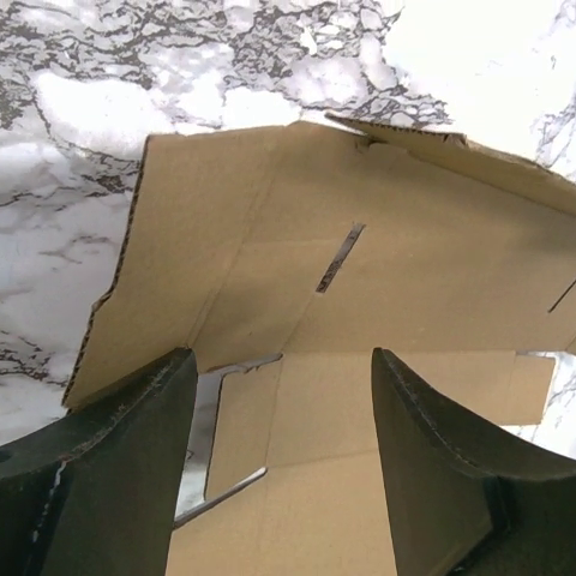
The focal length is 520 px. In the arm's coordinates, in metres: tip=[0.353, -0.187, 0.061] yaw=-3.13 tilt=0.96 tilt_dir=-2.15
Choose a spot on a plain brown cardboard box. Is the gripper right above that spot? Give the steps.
Plain brown cardboard box: at (487, 275)
Going straight down, the gripper lands at: (223, 340)
Gap right in the image ≈ 0.137 m
Gap up in the image ≈ 0.014 m
Image right, in the arm's axes = (cos(yaw), sin(yaw)) = (cos(-3.13), sin(-3.13)) = (-1.000, -0.012)
Image up, in the arm's axes = (-sin(yaw), cos(yaw)) = (0.012, -1.000)
Move = gap right * image right + gap up * image up = 0.137 * (-1.000, -0.012) + 0.014 * (0.012, -1.000) = (-0.137, -0.016) m
Goal = tip + move = (0.353, -0.187) + (-0.137, -0.016) = (0.216, -0.203) m
Distance to move = sqrt((-0.137)^2 + (-0.016)^2) = 0.138 m
Lined up (within 0.02 m)? 0.138 >= 0.02, so no
